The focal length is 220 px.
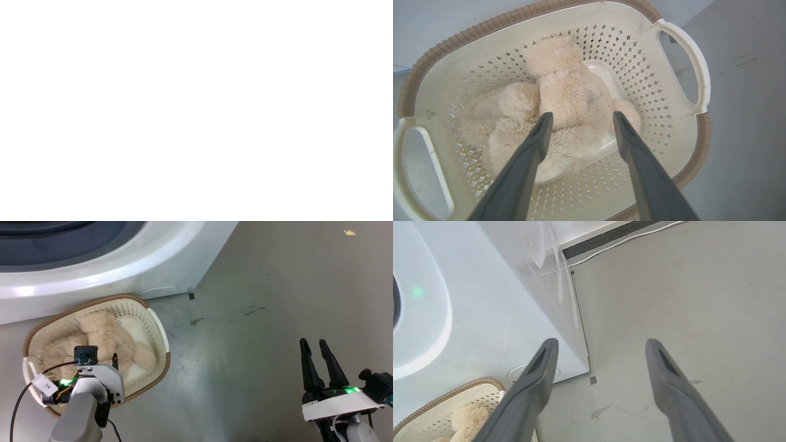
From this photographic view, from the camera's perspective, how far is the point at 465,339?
0.365 metres

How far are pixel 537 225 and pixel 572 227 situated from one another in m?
0.306

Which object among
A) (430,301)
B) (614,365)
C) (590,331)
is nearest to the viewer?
(430,301)

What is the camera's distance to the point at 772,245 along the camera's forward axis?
1.951ft

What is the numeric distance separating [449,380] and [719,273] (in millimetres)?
717

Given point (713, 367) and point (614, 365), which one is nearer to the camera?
point (713, 367)

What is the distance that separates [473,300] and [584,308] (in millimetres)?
420

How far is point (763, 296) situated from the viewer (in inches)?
20.50

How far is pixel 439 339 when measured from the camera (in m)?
0.376

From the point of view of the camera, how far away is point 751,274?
56.6 centimetres

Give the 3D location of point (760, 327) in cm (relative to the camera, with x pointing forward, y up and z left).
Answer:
(48.1, 0.9, -38.7)

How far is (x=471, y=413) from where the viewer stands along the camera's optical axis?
1.551ft

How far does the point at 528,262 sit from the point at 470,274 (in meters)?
0.099

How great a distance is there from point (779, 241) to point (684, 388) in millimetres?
773

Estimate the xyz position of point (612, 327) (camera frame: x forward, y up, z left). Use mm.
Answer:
(623, 12, -66)

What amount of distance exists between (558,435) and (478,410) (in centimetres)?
18.3

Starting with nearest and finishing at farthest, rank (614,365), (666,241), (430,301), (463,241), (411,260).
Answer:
(463,241)
(411,260)
(430,301)
(614,365)
(666,241)

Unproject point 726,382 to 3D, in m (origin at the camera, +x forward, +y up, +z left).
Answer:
(0.441, -0.105, -0.282)

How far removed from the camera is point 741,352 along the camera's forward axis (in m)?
0.466

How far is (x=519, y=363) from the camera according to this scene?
0.443 meters

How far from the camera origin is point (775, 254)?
1.891 ft

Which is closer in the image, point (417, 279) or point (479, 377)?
point (417, 279)

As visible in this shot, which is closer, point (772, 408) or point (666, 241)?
point (772, 408)
